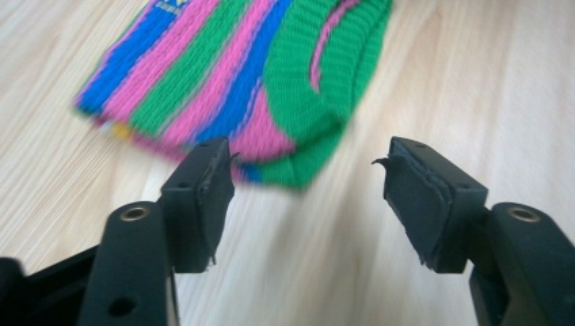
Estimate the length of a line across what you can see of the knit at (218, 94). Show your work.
Physical size ≈ 15.9 cm
Edges: (79, 94), (361, 94)
Size in the image = 361 − 79 = 282 px
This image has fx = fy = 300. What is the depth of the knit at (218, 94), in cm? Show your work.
Distance from the camera = focal length × physical size ÷ size in the image = 300 × 15.9 ÷ 282 = 16.9 cm
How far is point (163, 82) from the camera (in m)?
0.164
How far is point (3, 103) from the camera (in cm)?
18.5
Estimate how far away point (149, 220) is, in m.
0.069
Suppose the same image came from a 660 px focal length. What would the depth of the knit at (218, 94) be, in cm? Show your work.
Distance from the camera = focal length × physical size ÷ size in the image = 660 × 15.9 ÷ 282 = 37.2 cm
